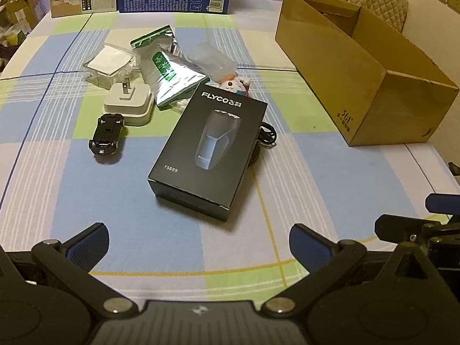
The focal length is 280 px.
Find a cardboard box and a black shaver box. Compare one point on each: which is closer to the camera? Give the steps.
Cardboard box: pixel (379, 87), depth ≈ 28.2 cm
Black shaver box: pixel (198, 171), depth ≈ 24.7 cm
Compare the depths: 24.7 < 28.2
Closer: black shaver box
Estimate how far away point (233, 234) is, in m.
0.261
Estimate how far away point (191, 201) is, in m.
0.250
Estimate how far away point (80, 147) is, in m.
0.319
